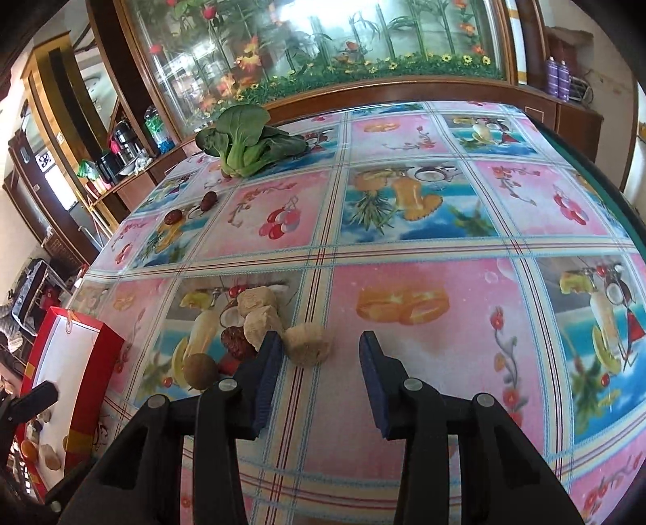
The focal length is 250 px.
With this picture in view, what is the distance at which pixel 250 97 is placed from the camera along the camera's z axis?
3.197ft

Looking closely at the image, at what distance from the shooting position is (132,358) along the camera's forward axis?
6.50 inches

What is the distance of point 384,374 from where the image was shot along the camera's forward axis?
0.276ft

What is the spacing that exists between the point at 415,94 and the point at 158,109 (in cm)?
132.2

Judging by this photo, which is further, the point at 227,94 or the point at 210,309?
the point at 227,94

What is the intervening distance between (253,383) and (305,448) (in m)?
0.054

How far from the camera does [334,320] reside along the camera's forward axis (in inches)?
5.66

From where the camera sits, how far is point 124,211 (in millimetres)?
1572

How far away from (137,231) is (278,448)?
41.3cm

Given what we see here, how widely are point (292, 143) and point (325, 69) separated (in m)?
0.962

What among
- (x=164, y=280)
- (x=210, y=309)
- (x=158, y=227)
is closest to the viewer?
(x=210, y=309)

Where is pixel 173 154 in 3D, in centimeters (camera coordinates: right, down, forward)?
(-84.5, -67.9, 113.0)

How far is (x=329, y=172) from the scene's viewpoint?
0.869 feet

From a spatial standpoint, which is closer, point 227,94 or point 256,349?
point 256,349

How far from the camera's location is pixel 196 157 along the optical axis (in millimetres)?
520

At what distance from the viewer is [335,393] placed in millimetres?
116

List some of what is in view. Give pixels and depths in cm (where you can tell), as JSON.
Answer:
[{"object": "fruit-print tablecloth", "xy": [444, 283], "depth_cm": 13.8}, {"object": "bok choy", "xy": [246, 141], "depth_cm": 28.7}, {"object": "dark red date", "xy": [234, 339], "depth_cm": 13.4}, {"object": "glass aquarium panel", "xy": [323, 49]}, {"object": "brown kiwi", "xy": [200, 370], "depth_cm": 12.5}]

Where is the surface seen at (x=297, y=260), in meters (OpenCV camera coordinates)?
(-0.016, -0.009, 0.184)
